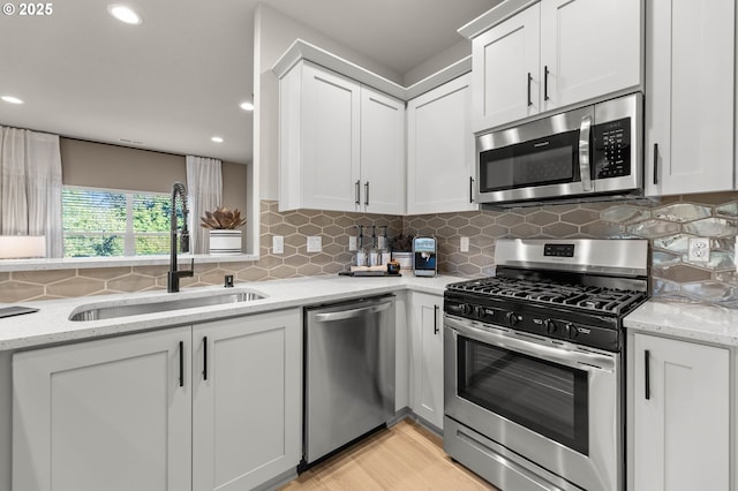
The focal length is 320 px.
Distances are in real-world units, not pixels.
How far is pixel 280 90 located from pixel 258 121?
0.27 m

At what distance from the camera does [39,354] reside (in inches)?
39.9

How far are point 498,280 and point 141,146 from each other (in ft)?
21.4

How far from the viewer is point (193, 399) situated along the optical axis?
1292 millimetres

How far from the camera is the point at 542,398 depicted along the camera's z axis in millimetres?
1399

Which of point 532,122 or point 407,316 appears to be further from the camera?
point 407,316

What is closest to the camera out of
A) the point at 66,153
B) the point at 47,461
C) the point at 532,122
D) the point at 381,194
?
the point at 47,461

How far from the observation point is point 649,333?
3.79 feet

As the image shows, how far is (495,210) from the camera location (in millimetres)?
2160

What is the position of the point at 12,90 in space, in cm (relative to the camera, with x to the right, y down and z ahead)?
(-385, -167, 350)

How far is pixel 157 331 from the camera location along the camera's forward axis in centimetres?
122

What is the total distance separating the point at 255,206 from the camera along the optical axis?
2188mm

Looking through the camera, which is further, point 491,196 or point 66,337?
point 491,196

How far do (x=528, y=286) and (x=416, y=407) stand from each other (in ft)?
3.37

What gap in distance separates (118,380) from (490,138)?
2.08 meters

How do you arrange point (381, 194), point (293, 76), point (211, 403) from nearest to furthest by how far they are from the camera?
point (211, 403) < point (293, 76) < point (381, 194)

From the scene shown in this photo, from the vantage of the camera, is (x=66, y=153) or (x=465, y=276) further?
(x=66, y=153)

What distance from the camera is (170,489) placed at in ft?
4.09

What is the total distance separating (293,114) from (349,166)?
484mm

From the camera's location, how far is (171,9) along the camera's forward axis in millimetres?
2223

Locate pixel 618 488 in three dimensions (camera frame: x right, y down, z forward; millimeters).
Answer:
(920, 894, 1193)

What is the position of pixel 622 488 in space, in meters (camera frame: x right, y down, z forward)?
(0.94, 0.90, 1.20)

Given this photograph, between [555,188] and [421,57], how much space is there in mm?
1856
